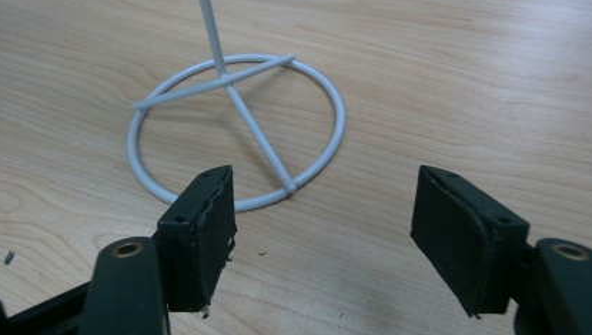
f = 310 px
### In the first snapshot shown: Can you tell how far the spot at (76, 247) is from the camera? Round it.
approx. 0.15 metres

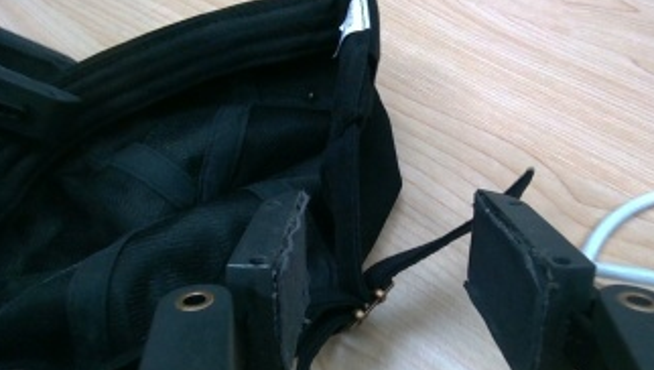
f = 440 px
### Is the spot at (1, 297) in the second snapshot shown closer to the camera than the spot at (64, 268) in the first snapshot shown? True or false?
false

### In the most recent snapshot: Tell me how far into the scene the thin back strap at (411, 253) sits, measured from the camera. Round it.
approx. 0.17 metres

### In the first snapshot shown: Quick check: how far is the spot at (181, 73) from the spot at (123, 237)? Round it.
approx. 0.13 metres

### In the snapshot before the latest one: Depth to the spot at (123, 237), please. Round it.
approx. 0.15 metres

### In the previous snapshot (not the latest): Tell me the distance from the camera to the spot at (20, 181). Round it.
approx. 0.18 metres

